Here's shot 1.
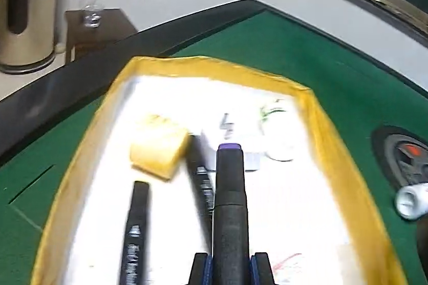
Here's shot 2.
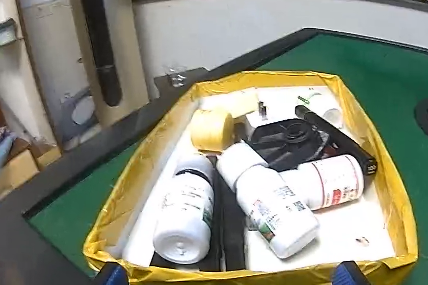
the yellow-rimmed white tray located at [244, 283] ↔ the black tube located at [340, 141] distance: 147 mm
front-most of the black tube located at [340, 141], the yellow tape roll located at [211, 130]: the black tube
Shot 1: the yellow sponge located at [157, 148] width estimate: 35 mm
